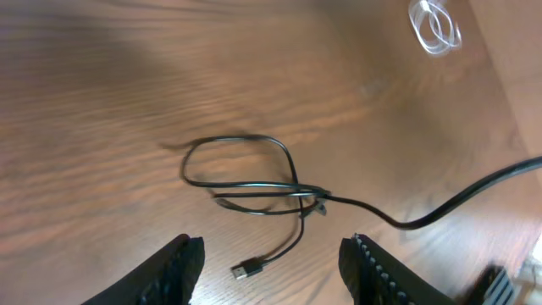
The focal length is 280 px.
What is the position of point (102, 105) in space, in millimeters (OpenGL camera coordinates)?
(-177, 49, -283)

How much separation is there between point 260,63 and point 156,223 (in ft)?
0.81

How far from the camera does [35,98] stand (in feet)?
0.84

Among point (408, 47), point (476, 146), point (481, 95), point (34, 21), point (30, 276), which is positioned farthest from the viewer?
point (481, 95)

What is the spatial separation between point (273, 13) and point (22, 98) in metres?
0.32

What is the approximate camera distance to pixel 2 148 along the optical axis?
24.0cm

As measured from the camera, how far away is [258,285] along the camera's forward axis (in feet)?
1.08

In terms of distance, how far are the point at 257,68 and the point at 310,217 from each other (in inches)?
8.58

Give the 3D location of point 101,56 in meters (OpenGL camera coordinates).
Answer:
(-0.183, 0.103, -0.291)

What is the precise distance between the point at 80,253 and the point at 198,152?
14.8 centimetres

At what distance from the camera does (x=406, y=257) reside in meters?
0.45

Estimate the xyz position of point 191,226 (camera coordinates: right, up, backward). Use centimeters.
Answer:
(-9.0, -8.2, -30.4)

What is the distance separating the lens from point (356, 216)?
418mm

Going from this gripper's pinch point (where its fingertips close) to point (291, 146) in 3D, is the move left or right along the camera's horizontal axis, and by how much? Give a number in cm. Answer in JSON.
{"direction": "right", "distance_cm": 2.7}

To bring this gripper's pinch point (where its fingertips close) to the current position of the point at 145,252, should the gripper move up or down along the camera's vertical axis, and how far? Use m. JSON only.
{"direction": "down", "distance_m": 0.067}

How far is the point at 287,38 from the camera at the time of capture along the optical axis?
41.5cm

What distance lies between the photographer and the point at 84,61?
282 millimetres

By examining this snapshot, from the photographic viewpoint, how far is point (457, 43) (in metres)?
0.67

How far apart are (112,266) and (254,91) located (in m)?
0.26

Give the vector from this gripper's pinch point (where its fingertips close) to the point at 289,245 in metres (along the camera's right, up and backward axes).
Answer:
(0.022, -0.086, -0.261)

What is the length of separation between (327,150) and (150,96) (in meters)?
0.25

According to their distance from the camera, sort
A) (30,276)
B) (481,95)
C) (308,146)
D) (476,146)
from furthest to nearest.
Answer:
(481,95), (476,146), (308,146), (30,276)

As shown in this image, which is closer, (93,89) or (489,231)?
(93,89)

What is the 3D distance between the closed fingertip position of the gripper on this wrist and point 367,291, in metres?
0.03

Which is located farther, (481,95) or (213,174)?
(481,95)

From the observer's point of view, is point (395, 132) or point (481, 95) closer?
point (395, 132)

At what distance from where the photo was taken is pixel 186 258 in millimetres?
86
